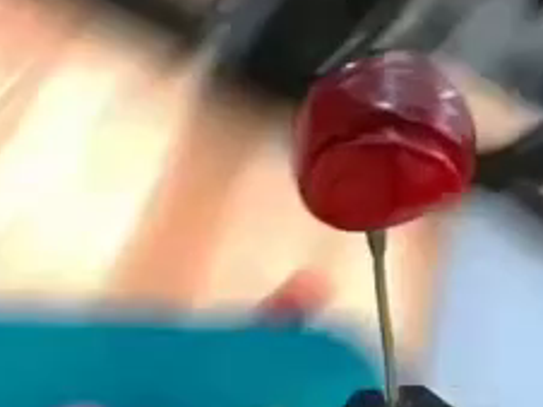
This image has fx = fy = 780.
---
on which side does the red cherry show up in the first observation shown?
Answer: Right
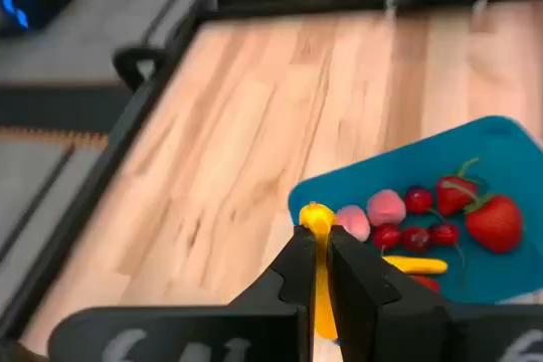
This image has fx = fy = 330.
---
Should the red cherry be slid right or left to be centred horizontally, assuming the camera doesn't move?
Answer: Left
